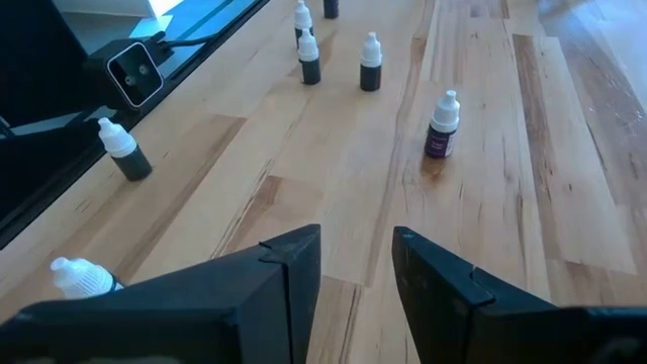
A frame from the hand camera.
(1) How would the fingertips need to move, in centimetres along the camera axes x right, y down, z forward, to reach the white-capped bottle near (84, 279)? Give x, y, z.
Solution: (-11.8, 2.3, 3.3)
